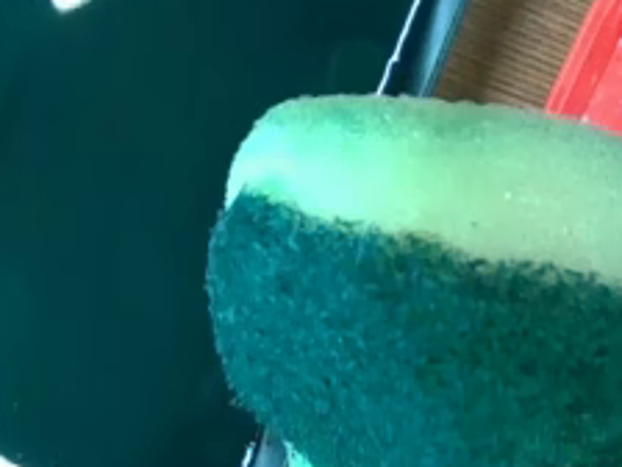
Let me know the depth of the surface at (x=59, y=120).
Roughly 23.2 cm.
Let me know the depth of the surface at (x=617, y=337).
Roughly 7.2 cm.
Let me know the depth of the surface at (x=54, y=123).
Roughly 23.2 cm.
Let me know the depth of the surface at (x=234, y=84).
Roughly 22.7 cm.
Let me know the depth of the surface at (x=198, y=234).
Roughly 23.7 cm.
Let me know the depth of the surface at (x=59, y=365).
Roughly 24.7 cm.
